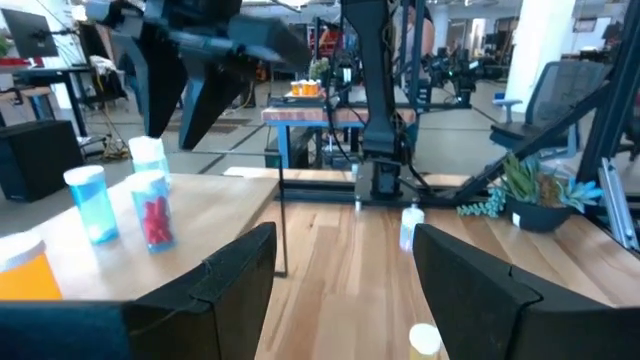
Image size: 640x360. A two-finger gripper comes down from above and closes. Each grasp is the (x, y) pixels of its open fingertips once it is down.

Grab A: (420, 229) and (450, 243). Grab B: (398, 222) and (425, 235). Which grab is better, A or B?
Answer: B

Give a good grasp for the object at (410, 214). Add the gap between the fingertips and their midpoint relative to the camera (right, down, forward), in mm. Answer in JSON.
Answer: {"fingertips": [[387, 231], [432, 225]], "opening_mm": 76, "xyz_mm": [139, 72, 510]}

